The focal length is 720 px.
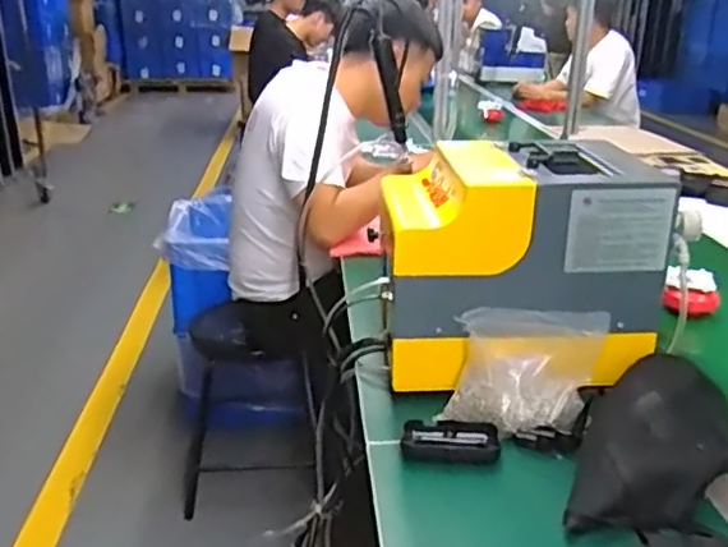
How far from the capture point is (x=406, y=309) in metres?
0.870

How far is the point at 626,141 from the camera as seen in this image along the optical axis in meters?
2.157

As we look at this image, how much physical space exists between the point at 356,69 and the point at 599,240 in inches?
31.93

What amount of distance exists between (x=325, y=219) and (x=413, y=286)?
557 millimetres

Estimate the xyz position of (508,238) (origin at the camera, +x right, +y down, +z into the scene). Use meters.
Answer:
(0.165, -0.040, 0.825)

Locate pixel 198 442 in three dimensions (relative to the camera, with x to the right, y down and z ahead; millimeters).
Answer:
(-405, 414, 1772)

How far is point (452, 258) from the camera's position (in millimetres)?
838

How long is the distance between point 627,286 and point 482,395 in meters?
0.215

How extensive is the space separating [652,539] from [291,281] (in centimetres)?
97.8

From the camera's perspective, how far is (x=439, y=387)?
881 millimetres

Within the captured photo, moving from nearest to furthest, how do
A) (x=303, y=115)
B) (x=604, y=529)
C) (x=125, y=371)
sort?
1. (x=604, y=529)
2. (x=303, y=115)
3. (x=125, y=371)

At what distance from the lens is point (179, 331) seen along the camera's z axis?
1894mm

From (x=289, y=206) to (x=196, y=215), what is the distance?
0.779 metres

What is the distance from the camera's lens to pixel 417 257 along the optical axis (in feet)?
2.752

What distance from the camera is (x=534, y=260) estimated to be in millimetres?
839

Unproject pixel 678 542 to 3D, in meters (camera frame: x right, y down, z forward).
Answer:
(0.291, 0.249, 0.670)

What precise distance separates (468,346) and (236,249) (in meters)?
0.811

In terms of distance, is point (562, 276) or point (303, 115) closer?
point (562, 276)

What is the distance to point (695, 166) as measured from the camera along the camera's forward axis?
6.387ft

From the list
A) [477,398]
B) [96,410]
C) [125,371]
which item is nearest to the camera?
[477,398]

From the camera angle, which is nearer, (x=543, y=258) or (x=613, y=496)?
(x=613, y=496)

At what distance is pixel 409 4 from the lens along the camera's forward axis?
1441 millimetres

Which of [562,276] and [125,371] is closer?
[562,276]
